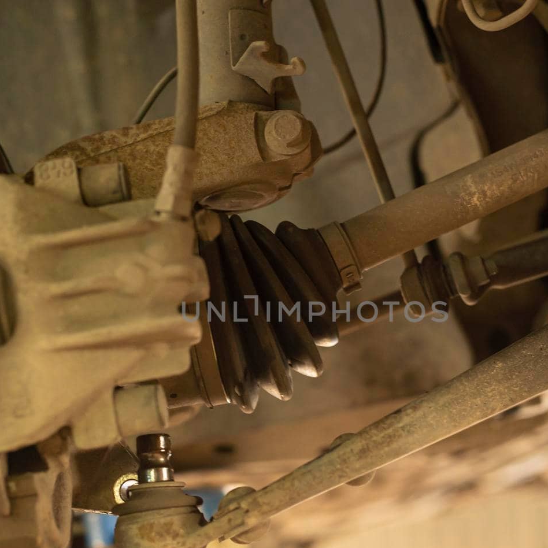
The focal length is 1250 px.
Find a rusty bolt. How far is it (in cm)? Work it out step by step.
Location: (251, 531)
Opposite edges: (229, 491), (255, 541)
Size in the image = sqrt((255 - 229)^2 + (541 - 491)^2) = 56 px
Physical size: about 3.7 cm
Distance = focal length * physical size / size in the image = 1250 * 3.7 / 56 = 82.6 cm
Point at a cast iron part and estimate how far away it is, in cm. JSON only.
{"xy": [155, 511], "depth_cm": 80.5}
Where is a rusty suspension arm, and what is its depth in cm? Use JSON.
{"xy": [525, 369], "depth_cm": 82.7}
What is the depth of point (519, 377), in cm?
82.6
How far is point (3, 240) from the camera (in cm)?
67.8
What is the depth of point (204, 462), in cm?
118.2
